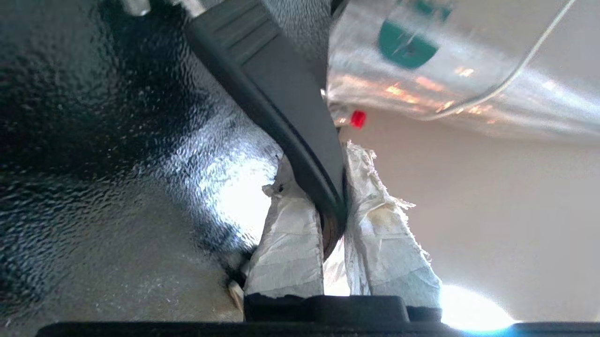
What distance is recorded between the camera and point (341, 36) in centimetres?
42.9

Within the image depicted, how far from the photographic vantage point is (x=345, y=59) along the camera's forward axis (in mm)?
438
